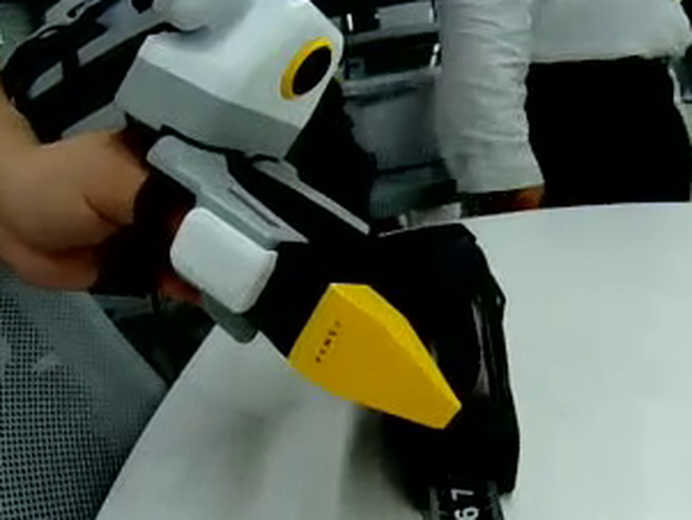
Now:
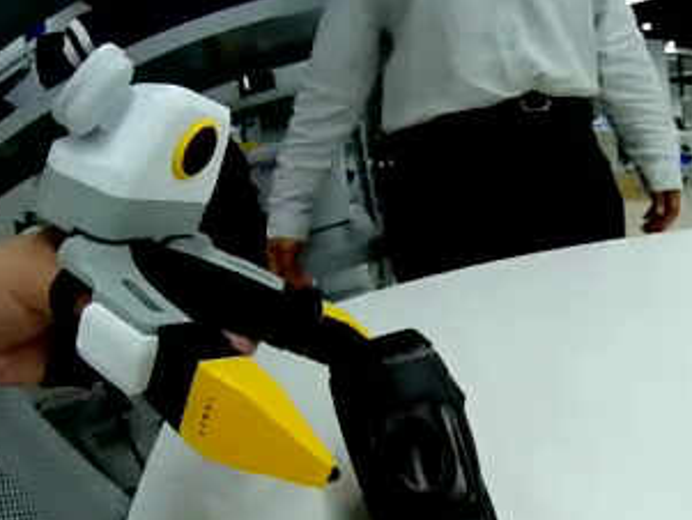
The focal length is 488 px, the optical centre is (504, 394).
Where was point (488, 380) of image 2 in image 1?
[534, 317]
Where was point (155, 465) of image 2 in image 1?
[192, 362]
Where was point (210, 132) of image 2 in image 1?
moved
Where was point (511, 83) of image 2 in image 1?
[607, 38]
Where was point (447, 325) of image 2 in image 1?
[507, 262]
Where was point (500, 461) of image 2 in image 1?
[523, 394]
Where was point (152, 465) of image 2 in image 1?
[190, 362]
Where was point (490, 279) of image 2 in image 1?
[563, 226]
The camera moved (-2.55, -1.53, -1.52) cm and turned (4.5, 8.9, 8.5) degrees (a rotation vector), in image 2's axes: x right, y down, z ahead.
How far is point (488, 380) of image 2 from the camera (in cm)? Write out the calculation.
In image 1: (534, 317)
Lens distortion: small
Without the rotation = (534, 317) rotated by (-4.5, -8.9, -8.5) degrees = (449, 358)
Parallax in x = 449 - 488 = -39 px
Pixels from centre = 449 - 504 = -55 px
Depth = (focal length * move right - pixels from centre * move ahead) / parallax = (488 * (-2.55) - (-55) * (-1.52)) / (-39) = (-1244.4 - 83.6) / (-39) = -1328 / (-39) = 34.1 cm
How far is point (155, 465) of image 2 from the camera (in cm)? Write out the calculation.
In image 1: (192, 362)
Lens distortion: too large to triangulate
Depth by eye: about 29.6 cm
